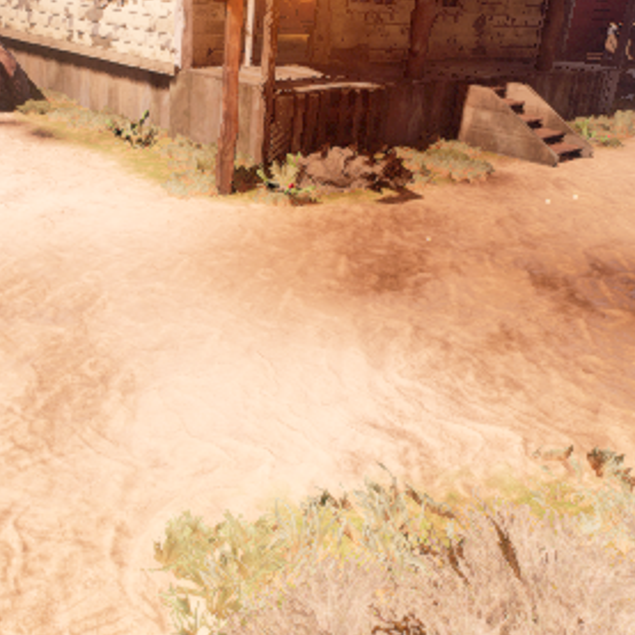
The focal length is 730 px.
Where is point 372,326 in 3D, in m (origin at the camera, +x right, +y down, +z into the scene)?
(0.37, 0.05, 5.32)

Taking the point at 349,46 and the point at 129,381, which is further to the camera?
the point at 349,46

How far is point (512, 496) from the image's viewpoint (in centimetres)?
373

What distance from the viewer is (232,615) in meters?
2.53

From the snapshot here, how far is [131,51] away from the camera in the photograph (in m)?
10.4

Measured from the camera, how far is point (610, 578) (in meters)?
2.78

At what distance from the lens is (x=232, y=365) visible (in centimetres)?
455

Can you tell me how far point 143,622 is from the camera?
8.94 feet

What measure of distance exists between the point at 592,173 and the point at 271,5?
5.32 m

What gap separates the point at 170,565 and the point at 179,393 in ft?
4.46

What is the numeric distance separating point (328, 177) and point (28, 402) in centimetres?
453

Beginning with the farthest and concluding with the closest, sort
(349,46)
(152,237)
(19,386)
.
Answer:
(349,46)
(152,237)
(19,386)

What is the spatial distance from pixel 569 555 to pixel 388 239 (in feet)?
14.9

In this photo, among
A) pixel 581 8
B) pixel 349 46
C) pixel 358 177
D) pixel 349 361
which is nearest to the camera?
pixel 349 361

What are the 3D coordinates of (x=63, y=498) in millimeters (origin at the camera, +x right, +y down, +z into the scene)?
(-1168, 818, 3308)

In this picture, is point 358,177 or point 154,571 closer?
point 154,571

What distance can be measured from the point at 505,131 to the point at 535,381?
7.15 m

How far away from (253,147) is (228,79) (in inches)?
71.1

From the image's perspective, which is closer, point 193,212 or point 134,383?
point 134,383

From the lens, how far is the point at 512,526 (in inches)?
109

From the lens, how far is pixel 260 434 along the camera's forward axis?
13.0 feet

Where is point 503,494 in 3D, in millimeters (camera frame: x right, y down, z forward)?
(881, 844, 3746)

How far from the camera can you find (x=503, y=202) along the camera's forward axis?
28.9 feet
